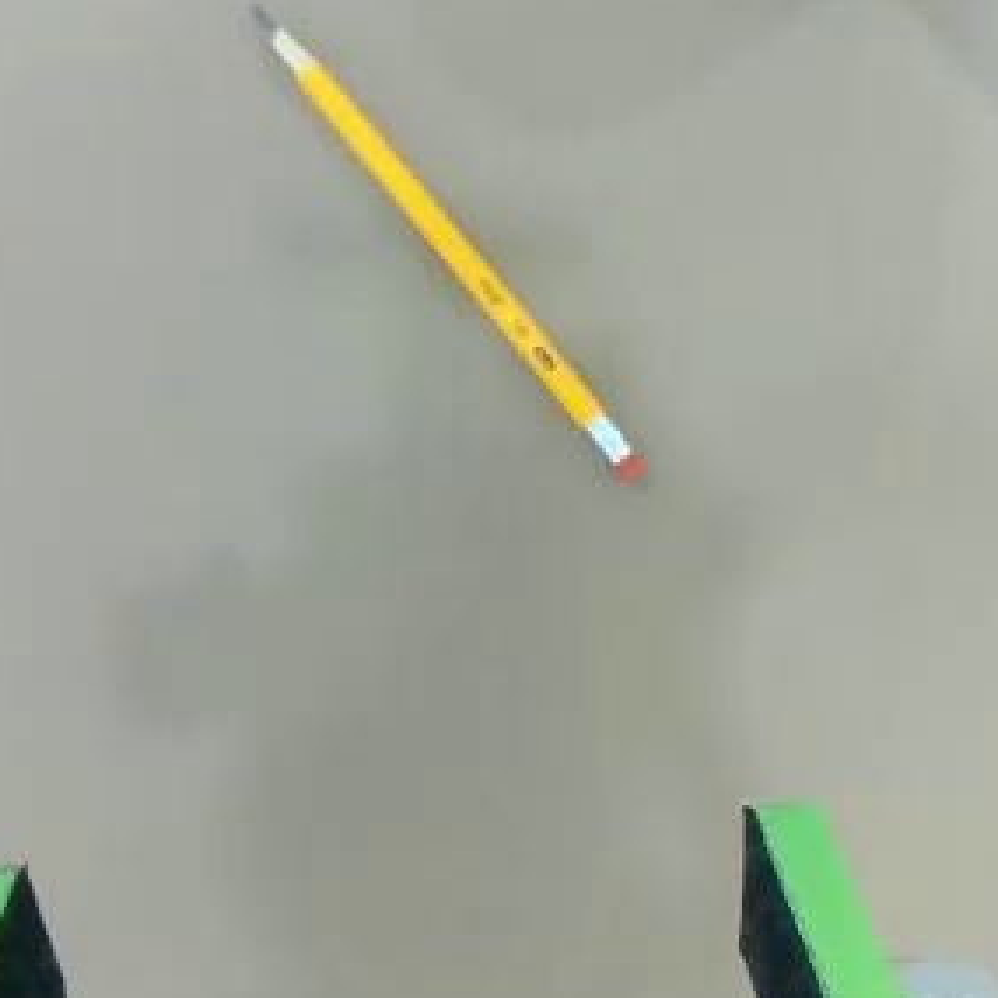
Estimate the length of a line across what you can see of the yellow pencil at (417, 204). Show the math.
Actual size ≈ 16.6 cm
Endpoints: (254, 5), (640, 476)
Size in pixels = √((640 - 254)² + (476 - 5)²) = 609 px
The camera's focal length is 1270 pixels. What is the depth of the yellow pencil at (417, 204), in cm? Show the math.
Depth = focal length × actual size / size in pixels = 1270 × 16.6 / 609 = 34.6 cm
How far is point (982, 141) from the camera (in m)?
0.321
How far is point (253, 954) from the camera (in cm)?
35.2
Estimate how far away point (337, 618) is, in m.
0.343
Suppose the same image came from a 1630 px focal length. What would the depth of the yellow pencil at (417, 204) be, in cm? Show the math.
Depth = focal length × actual size / size in pixels = 1630 × 16.6 / 609 = 44.4 cm
